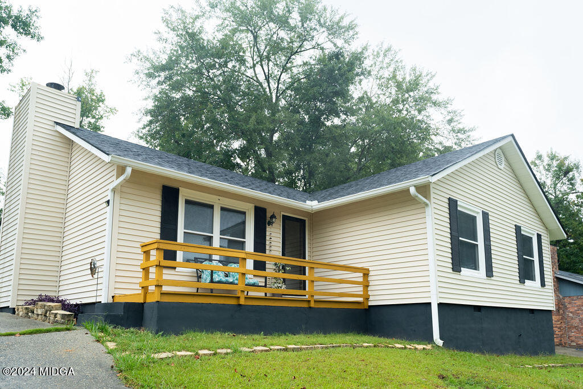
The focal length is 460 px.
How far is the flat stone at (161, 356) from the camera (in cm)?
548.0
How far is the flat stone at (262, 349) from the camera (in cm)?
634.8
